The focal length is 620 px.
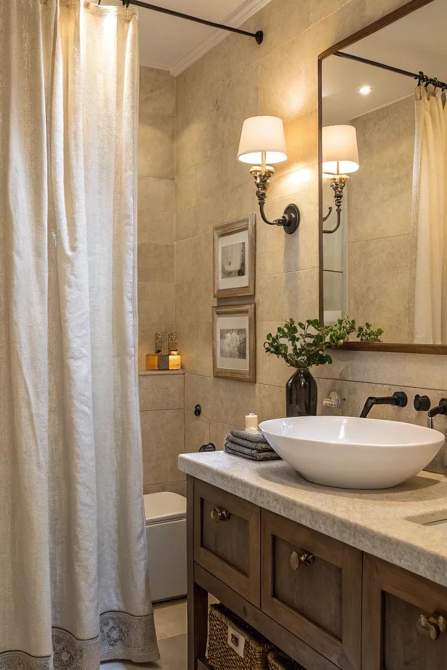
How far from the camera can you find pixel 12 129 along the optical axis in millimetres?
2014

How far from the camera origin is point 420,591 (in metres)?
1.18

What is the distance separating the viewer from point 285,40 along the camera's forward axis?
256 centimetres

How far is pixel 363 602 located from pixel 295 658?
14.1 inches

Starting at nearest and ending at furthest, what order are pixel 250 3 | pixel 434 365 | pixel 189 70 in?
pixel 434 365 → pixel 250 3 → pixel 189 70

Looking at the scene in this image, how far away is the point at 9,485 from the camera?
1.99 m

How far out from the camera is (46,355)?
6.69 ft

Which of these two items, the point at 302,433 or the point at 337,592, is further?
the point at 302,433

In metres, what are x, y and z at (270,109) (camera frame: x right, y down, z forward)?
(0.20, -0.96, 2.65)

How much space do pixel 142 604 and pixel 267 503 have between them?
3.04ft

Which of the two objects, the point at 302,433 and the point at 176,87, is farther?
the point at 176,87

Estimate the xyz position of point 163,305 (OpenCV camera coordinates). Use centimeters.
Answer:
(-34, -16, 348)

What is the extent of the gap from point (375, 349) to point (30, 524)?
1268 mm

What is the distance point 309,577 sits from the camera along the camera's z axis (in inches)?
59.2

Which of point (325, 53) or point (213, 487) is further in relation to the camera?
point (325, 53)

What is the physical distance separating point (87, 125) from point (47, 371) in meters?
0.89

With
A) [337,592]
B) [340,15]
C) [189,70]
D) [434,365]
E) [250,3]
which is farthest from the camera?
[189,70]

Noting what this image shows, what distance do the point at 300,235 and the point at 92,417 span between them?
1.08 metres

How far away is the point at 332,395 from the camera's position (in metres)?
2.27

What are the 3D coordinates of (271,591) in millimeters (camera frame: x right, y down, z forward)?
(127, 682, 1639)

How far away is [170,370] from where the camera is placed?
336 centimetres

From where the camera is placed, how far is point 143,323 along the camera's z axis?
3.42 m

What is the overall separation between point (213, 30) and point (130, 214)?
1.28 meters
